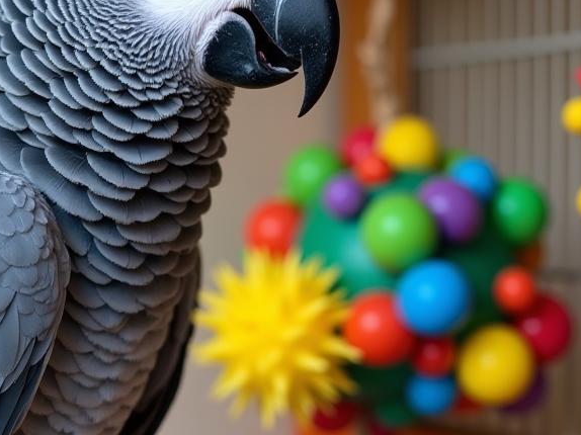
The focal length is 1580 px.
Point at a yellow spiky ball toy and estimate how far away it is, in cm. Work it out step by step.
Position in the image: (275, 336)
Opposite edges: (249, 252), (303, 419)
Size in the image = √((303 − 249)² + (419 − 252)²) = 176 px
Physical size ≈ 5.8 cm
Distance = focal length × physical size / size in the image = 1580 × 5.8 / 176 = 52.1 cm
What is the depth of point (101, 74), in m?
0.363
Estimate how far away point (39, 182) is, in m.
0.371
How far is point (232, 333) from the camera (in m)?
0.526
